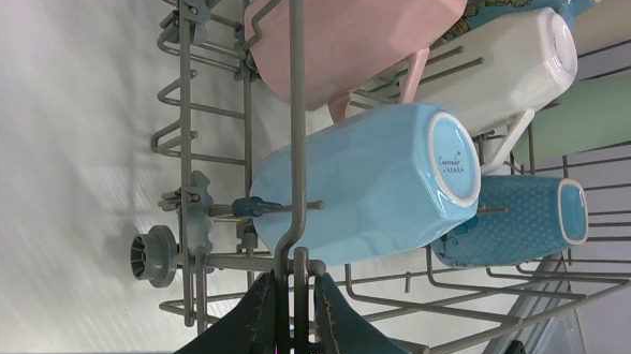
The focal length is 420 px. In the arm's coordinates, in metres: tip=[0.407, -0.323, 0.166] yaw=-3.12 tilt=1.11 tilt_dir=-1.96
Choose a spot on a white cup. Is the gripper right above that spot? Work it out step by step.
White cup: pixel (502, 69)
Where the gripper would land: (198, 280)
Gap right in the picture ≈ 0.196 m
Gap up in the picture ≈ 0.146 m
Picture right, in the arm's axes = (cos(yaw), sin(yaw)) = (cos(-3.12), sin(-3.12)) = (-1.000, -0.022)
Picture up, in the arm's axes = (-sin(yaw), cos(yaw)) = (0.022, -1.000)
Move = gap right · picture right + gap up · picture up = 0.196 · (-1.000, -0.022) + 0.146 · (0.022, -1.000) = (-0.193, -0.150) m
Target = tip + move = (0.407, -0.323) + (-0.193, -0.150) = (0.214, -0.473) m
Distance to move = √((-0.193)² + (-0.150)²) = 0.244 m
Lined up (within 0.02 m)? 0.244 ≥ 0.02, so no
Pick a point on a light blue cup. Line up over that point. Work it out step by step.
Light blue cup: pixel (363, 197)
Where the gripper would land: (198, 280)
Gap right in the picture ≈ 0.049 m
Gap up in the picture ≈ 0.038 m
Picture right, in the arm's axes = (cos(yaw), sin(yaw)) = (cos(-3.12), sin(-3.12)) = (-1.000, -0.022)
Picture up, in the arm's axes = (-sin(yaw), cos(yaw)) = (0.022, -1.000)
Move = gap right · picture right + gap up · picture up = 0.049 · (-1.000, -0.022) + 0.038 · (0.022, -1.000) = (-0.048, -0.039) m
Target = tip + move = (0.407, -0.323) + (-0.048, -0.039) = (0.359, -0.362) m
Distance to move = √((-0.048)² + (-0.039)²) = 0.062 m
Lined up already (within 0.02 m)? 0.062 ≥ 0.02, so no
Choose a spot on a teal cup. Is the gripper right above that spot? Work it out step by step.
Teal cup: pixel (524, 219)
Where the gripper would land: (198, 280)
Gap right in the picture ≈ 0.238 m
Gap up in the picture ≈ 0.043 m
Picture right, in the arm's axes = (cos(yaw), sin(yaw)) = (cos(-3.12), sin(-3.12)) = (-1.000, -0.022)
Picture up, in the arm's axes = (-sin(yaw), cos(yaw)) = (0.022, -1.000)
Move = gap right · picture right + gap up · picture up = 0.238 · (-1.000, -0.022) + 0.043 · (0.022, -1.000) = (-0.237, -0.048) m
Target = tip + move = (0.407, -0.323) + (-0.237, -0.048) = (0.170, -0.371) m
Distance to move = √((-0.237)² + (-0.048)²) = 0.242 m
Lined up (within 0.02 m)? 0.242 ≥ 0.02, so no
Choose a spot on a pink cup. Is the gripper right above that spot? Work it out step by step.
Pink cup: pixel (352, 37)
Where the gripper would land: (198, 280)
Gap right in the picture ≈ 0.049 m
Gap up in the picture ≈ 0.118 m
Picture right, in the arm's axes = (cos(yaw), sin(yaw)) = (cos(-3.12), sin(-3.12)) = (-1.000, -0.022)
Picture up, in the arm's axes = (-sin(yaw), cos(yaw)) = (0.022, -1.000)
Move = gap right · picture right + gap up · picture up = 0.049 · (-1.000, -0.022) + 0.118 · (0.022, -1.000) = (-0.046, -0.119) m
Target = tip + move = (0.407, -0.323) + (-0.046, -0.119) = (0.361, -0.442) m
Distance to move = √((-0.046)² + (-0.119)²) = 0.128 m
Lined up (within 0.02 m)? 0.128 ≥ 0.02, so no
